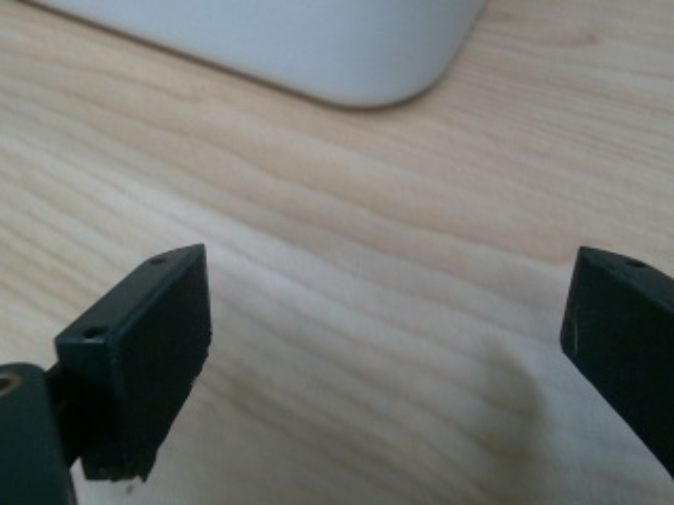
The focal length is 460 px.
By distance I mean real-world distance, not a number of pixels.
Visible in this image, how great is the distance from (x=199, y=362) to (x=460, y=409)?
6.2cm

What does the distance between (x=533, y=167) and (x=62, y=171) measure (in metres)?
0.149

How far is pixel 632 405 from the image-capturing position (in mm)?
75

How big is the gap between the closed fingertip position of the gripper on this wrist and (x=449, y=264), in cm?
2.7

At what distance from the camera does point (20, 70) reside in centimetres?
16.8

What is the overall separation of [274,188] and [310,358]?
5.4cm

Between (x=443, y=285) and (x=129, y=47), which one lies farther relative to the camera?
(x=129, y=47)

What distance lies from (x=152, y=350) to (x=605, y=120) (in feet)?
0.517

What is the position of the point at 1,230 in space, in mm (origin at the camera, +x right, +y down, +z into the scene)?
(-98, -6, 134)

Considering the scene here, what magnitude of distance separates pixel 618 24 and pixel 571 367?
0.483ft

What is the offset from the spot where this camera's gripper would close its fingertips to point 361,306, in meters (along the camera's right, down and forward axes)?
(-0.003, 0.008, 0.010)

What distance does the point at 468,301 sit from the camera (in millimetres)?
122

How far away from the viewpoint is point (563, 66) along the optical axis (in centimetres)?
16.7

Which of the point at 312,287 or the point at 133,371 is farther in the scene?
the point at 312,287

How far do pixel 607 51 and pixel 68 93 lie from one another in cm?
19.9

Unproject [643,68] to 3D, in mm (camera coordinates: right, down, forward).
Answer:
(113, -68, 167)

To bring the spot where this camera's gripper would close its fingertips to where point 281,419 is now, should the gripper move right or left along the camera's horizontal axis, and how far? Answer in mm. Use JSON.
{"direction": "left", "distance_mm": 23}

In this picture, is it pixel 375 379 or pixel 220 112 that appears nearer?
pixel 375 379

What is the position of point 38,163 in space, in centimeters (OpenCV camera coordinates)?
(-9.5, -2.9, 14.6)

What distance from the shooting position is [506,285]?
0.124m

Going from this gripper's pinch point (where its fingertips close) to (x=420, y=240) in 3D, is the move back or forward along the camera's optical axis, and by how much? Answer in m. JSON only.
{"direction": "forward", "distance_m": 0.019}

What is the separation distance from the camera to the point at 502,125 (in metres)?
0.153

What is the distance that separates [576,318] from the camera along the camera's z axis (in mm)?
89

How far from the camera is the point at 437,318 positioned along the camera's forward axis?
120 mm

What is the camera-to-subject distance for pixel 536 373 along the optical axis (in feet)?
0.370

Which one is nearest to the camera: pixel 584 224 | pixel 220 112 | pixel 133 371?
pixel 133 371

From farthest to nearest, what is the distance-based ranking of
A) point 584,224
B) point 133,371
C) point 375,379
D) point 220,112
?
1. point 220,112
2. point 584,224
3. point 375,379
4. point 133,371
